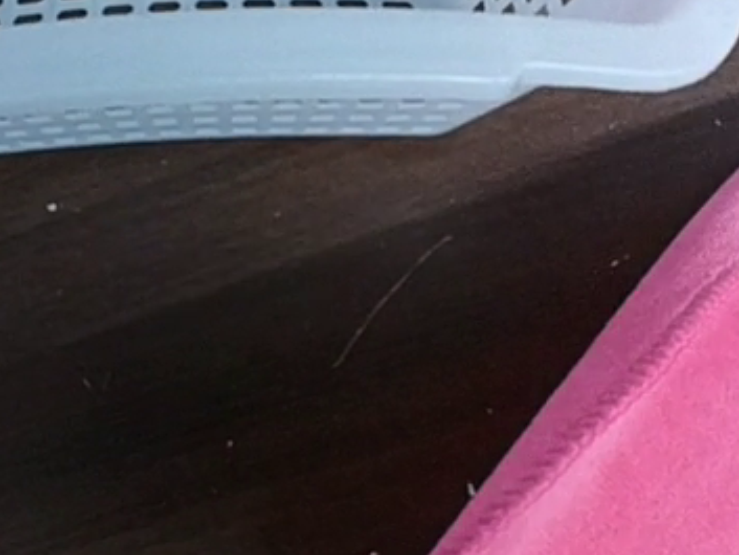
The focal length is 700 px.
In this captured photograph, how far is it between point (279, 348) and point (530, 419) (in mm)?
79

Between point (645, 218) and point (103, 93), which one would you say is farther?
point (645, 218)

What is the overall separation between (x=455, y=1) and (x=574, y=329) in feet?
0.383

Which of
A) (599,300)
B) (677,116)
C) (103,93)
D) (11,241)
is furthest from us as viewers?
(677,116)

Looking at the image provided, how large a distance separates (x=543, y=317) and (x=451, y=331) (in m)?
0.031

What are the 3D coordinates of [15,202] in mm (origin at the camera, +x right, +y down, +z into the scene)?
(-109, -25, 199)

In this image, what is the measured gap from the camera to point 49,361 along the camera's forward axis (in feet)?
0.616

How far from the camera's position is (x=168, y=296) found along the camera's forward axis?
0.199 m

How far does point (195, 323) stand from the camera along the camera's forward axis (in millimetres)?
198

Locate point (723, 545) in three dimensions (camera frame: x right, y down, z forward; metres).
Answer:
(0.120, 0.086, 0.203)

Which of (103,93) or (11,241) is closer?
(103,93)

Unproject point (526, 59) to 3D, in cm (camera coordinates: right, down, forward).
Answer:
(2.7, -3.7, 11.5)

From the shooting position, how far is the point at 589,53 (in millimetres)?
118

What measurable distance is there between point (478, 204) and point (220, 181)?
81mm

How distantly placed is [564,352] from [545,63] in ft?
0.395

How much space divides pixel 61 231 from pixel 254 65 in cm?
12.1

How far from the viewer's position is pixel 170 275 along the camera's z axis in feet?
0.659

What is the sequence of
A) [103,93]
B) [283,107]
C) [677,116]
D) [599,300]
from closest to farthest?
[103,93], [283,107], [599,300], [677,116]

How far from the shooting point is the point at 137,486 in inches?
7.20

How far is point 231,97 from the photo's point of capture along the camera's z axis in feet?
0.354

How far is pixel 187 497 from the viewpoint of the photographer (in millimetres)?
185

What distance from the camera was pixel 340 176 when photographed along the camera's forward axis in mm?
218

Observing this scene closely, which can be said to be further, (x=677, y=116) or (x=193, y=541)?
(x=677, y=116)
